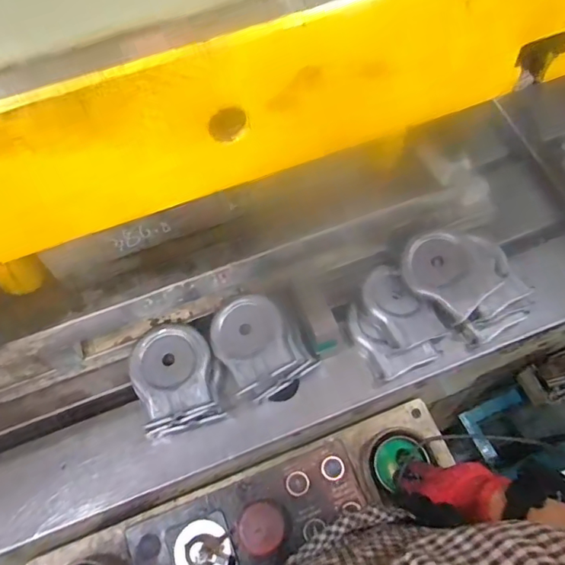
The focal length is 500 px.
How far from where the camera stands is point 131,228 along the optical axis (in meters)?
0.543

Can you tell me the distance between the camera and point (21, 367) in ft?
2.109

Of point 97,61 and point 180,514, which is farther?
point 180,514

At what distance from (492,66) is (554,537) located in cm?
28.4

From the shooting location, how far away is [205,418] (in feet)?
1.993

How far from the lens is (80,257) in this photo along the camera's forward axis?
21.88 inches

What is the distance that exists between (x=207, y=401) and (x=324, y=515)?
8.27 inches

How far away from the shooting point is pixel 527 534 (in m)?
0.290

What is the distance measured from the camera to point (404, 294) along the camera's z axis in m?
0.653

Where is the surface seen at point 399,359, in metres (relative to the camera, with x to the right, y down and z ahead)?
(0.147, 0.096, 0.628)

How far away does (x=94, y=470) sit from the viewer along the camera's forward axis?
61.2cm

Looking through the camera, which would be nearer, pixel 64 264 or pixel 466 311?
pixel 64 264

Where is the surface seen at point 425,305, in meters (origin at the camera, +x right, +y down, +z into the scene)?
(0.185, 0.030, 0.645)

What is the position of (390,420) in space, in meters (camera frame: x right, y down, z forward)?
(0.146, 0.187, 0.676)

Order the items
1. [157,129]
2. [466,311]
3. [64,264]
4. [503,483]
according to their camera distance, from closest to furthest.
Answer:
1. [157,129]
2. [503,483]
3. [64,264]
4. [466,311]

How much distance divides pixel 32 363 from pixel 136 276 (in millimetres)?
201

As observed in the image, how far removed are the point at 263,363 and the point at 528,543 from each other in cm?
36.2

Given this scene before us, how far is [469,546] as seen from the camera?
302 mm

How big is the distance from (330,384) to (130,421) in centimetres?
26.2

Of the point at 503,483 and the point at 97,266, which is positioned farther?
the point at 97,266

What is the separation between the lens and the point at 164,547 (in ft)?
2.036

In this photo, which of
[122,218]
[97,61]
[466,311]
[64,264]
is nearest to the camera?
[97,61]

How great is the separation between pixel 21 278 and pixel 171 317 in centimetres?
18.7
